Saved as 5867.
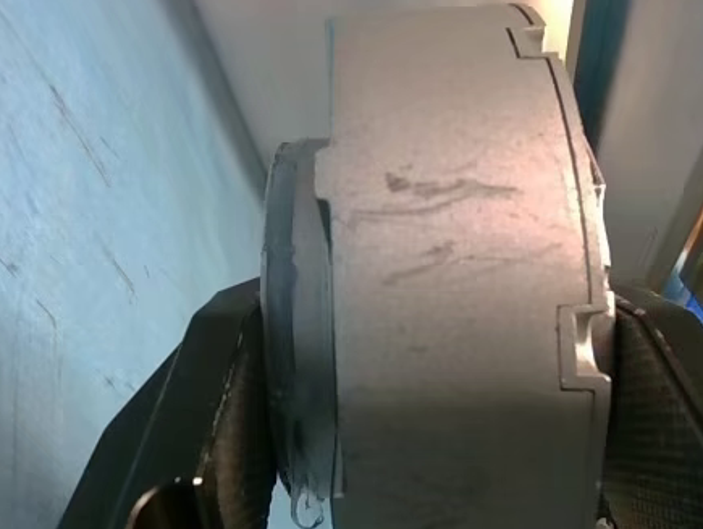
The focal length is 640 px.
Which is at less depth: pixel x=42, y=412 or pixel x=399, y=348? pixel x=399, y=348
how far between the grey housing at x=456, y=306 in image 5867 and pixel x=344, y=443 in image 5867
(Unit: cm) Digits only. 2.1
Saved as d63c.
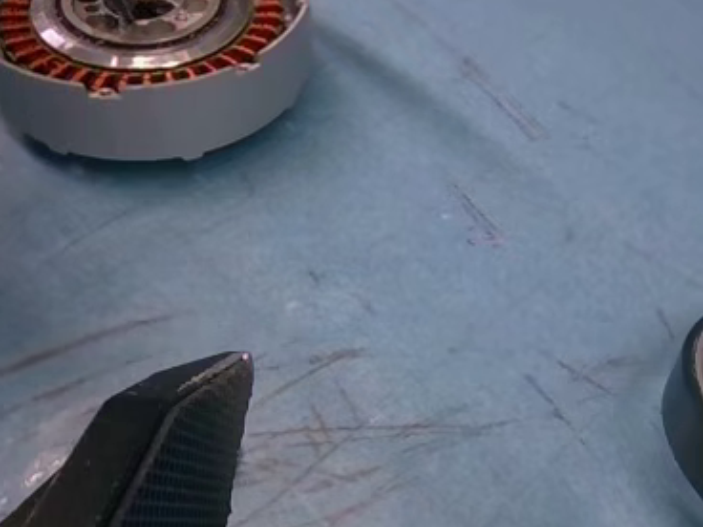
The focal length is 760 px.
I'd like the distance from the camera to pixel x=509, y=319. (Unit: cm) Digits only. 19.8
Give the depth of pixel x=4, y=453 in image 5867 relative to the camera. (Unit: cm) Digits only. 15.9
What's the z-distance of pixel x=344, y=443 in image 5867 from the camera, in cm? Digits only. 7.6
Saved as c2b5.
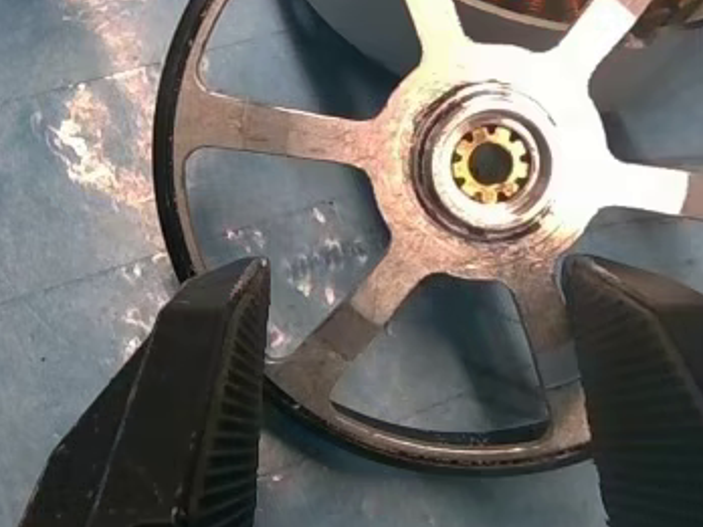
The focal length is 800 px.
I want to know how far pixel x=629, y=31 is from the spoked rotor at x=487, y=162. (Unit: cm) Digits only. 2.7
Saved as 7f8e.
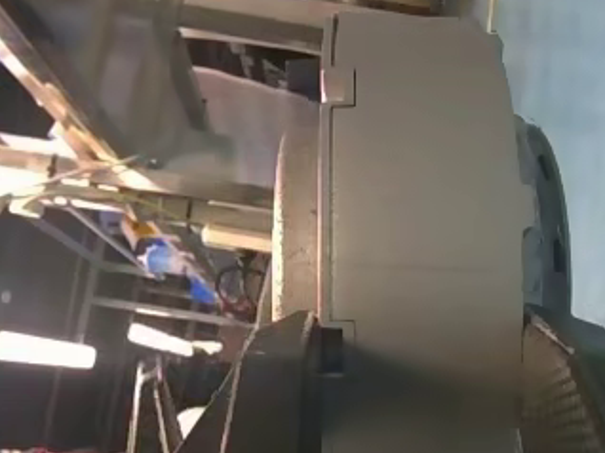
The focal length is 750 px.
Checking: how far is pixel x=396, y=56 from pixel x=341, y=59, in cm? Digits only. 0.8
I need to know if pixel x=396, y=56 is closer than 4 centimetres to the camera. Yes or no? No
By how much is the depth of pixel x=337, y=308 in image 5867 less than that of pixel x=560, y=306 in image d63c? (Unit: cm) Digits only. 12.8
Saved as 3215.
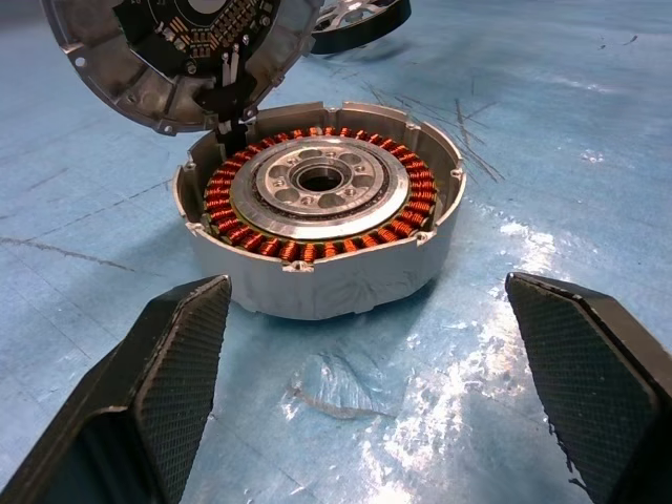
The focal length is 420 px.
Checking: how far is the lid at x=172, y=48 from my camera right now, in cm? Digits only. 13.0
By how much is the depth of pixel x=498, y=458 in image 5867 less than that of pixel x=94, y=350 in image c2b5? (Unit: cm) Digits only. 4.2
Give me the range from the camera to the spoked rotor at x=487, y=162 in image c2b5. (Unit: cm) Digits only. 10.7
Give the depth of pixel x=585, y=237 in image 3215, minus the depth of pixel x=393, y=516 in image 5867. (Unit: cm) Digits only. 7.9
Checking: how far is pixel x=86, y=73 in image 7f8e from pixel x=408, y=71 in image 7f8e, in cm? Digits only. 79.4
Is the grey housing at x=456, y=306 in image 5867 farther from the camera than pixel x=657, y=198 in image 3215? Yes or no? No
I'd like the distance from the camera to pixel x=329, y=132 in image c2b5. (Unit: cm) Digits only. 10.8
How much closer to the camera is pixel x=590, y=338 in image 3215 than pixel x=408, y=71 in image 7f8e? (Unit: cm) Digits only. 3.4
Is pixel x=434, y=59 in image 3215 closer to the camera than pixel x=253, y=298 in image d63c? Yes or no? No
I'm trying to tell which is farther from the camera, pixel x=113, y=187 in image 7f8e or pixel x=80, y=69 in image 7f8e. pixel x=113, y=187 in image 7f8e
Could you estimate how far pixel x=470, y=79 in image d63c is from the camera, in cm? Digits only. 26.4
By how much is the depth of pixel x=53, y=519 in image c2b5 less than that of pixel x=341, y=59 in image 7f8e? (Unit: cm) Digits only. 4.7
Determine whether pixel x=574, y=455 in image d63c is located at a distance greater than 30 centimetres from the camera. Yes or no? No
